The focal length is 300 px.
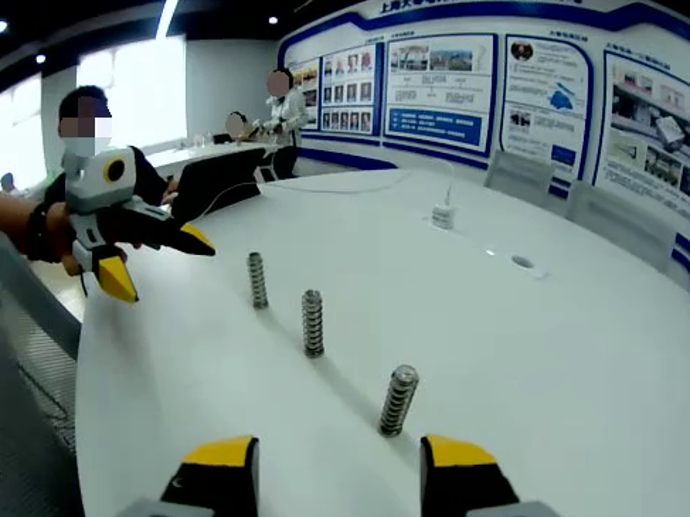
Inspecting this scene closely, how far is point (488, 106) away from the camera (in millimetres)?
1891

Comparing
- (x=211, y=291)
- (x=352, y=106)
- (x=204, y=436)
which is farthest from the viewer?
(x=352, y=106)

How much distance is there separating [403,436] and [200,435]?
0.136 metres

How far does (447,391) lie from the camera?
0.202 m

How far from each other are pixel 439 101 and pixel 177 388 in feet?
8.776

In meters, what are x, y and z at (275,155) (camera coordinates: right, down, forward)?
(-0.545, -0.839, 2.250)

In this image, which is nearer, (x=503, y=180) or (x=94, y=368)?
(x=94, y=368)

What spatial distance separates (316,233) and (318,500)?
39.6cm

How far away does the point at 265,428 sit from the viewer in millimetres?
168

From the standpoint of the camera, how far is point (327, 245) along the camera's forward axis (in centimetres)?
43.6

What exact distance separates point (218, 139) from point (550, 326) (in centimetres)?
358.8

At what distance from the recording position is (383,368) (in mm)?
224

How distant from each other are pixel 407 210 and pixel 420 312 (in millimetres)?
370

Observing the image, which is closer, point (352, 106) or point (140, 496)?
point (140, 496)

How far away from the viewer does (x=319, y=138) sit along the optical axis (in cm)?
374.8

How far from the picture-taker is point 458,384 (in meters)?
0.208

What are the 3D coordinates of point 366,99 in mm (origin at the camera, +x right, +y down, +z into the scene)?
(228, -1717, 2884)

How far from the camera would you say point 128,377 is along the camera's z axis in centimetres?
19.0

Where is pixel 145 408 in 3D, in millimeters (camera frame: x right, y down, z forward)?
(-152, 107, 166)

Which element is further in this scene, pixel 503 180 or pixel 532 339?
pixel 503 180

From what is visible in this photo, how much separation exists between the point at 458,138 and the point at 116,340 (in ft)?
8.319

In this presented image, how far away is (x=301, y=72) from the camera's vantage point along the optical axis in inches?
144.16

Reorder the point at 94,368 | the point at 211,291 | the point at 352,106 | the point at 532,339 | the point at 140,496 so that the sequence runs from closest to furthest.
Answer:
the point at 140,496 → the point at 94,368 → the point at 532,339 → the point at 211,291 → the point at 352,106
